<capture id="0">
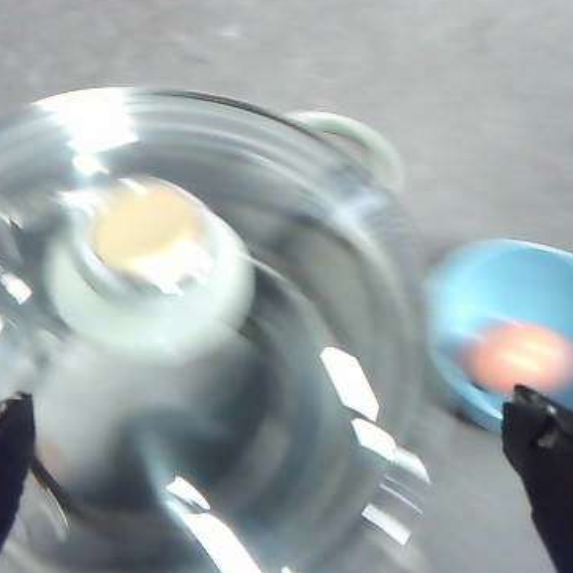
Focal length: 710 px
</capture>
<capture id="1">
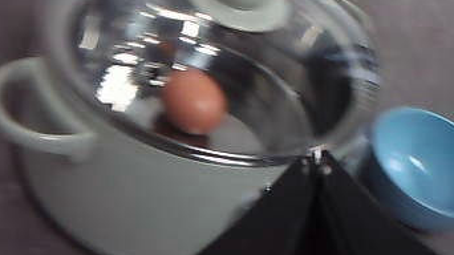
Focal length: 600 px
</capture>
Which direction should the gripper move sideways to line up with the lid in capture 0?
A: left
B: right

A

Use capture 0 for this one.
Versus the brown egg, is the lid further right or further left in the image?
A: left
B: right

A

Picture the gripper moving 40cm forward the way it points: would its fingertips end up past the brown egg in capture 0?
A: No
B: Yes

B

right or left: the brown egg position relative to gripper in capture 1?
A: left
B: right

A

